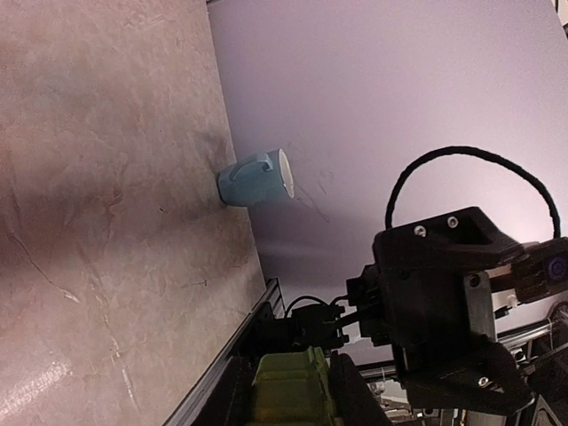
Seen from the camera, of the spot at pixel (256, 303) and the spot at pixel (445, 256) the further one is the spot at pixel (256, 303).
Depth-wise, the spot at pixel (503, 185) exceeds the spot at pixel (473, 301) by 434 millimetres.
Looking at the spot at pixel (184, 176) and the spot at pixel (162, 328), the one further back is the spot at pixel (184, 176).
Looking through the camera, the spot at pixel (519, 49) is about 543 millimetres away.
